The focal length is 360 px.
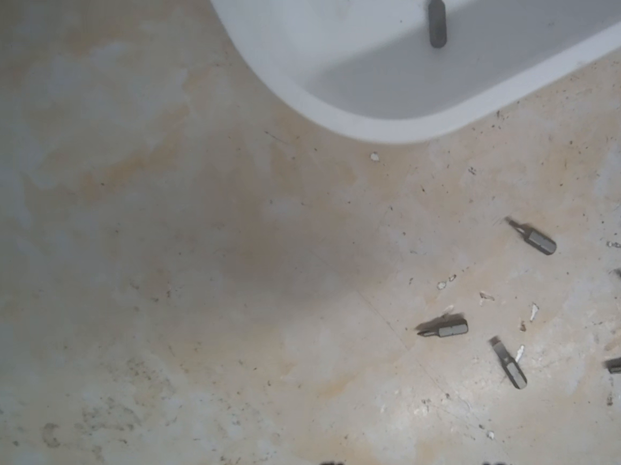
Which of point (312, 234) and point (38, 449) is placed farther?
point (38, 449)

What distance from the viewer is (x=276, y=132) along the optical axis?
6.70 inches

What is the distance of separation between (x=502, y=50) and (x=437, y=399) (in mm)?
154

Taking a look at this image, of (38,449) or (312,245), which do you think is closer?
(312,245)

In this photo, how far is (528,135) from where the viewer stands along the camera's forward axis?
0.147 metres

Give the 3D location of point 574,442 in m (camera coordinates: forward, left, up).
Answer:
(0.152, -0.134, -0.101)

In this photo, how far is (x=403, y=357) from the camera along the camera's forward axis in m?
0.166

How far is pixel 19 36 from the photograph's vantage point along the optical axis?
0.188m

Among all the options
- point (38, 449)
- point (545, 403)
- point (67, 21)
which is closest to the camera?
point (545, 403)

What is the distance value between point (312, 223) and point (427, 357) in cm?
8.2

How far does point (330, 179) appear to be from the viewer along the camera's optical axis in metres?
0.167

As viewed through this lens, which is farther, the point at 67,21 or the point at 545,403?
the point at 67,21

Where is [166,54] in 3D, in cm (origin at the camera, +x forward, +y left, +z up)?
(17.7, 5.7, 6.9)

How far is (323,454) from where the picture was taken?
178 mm

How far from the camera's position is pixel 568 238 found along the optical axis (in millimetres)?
146

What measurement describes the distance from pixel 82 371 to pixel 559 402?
23.3 cm

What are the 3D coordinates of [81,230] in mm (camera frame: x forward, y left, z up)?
(192, 98, -1)

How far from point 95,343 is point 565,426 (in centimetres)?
23.3

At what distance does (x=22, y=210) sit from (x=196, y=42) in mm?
104

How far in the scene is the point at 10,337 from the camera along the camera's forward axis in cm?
20.3

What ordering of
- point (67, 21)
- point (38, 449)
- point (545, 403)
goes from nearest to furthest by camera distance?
point (545, 403) < point (67, 21) < point (38, 449)

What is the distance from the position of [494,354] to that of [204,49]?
0.601 feet

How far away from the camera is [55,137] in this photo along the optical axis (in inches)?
7.46
